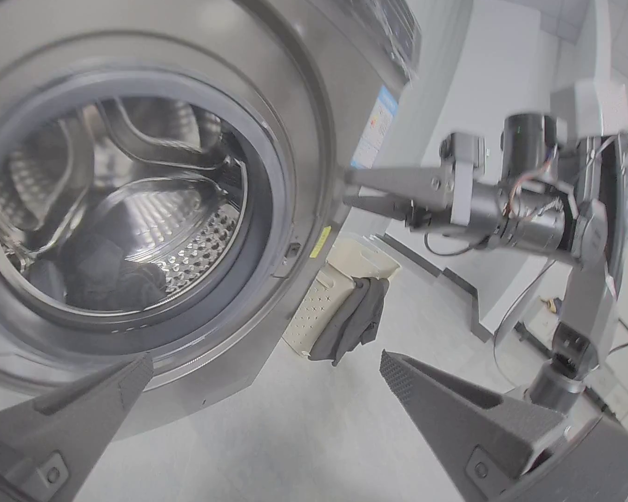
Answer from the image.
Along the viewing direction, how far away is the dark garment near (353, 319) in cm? 63.7 cm.
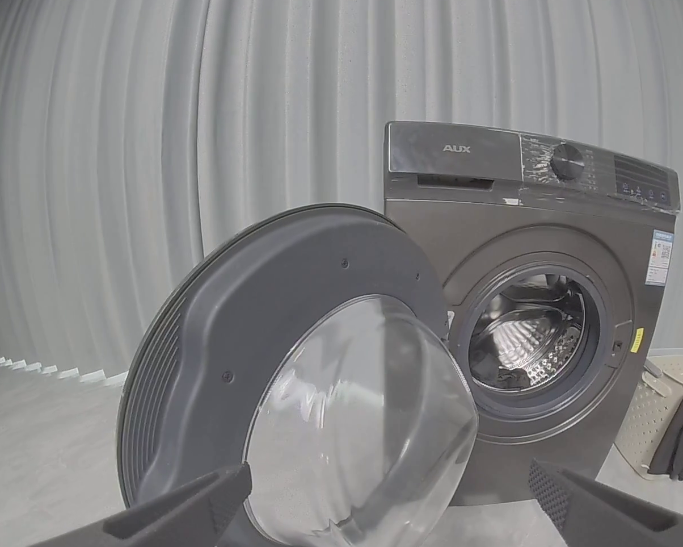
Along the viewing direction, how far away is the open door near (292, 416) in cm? 20.5 cm.
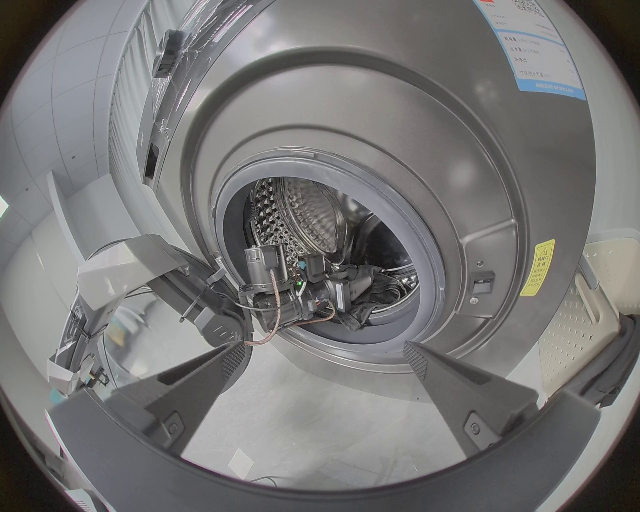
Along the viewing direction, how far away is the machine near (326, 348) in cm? 32.3 cm.
